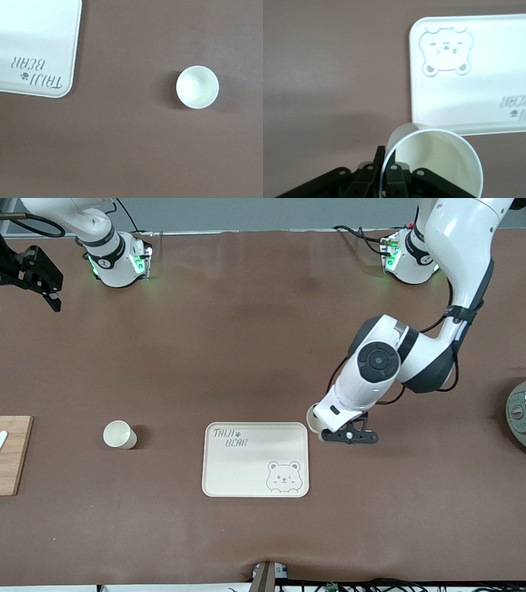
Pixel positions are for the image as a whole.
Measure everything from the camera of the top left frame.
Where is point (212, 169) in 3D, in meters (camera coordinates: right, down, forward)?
(0.164, 0.143, 0.722)

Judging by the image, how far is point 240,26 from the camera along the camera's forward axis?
0.709 meters

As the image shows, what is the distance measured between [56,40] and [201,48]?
29.1 cm

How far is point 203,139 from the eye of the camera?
0.722m

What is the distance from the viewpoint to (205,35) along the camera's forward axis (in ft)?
2.349

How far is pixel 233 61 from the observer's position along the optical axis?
2.337ft

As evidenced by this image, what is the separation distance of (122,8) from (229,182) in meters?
0.413

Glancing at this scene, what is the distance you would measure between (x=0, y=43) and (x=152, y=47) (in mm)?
301

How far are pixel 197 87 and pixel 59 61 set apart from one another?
0.281m

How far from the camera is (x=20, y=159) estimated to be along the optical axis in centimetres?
75.5

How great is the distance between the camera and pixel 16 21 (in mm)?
745

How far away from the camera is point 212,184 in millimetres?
723

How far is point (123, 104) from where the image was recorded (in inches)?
28.90

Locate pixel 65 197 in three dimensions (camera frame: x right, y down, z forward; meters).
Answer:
(-0.130, 0.198, 0.749)

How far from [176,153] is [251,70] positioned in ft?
0.743

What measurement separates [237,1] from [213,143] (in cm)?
29.2

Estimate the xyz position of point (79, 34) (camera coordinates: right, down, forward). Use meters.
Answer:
(-0.102, -0.130, 0.737)

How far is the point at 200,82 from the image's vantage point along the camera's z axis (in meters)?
0.653
